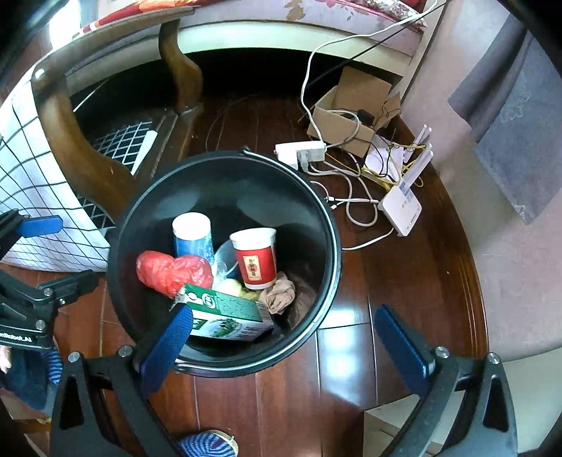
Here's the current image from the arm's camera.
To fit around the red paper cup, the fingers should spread 57 mm.
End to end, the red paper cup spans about 91 mm.
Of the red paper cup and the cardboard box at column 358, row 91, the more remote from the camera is the cardboard box.
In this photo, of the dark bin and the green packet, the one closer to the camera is the green packet.
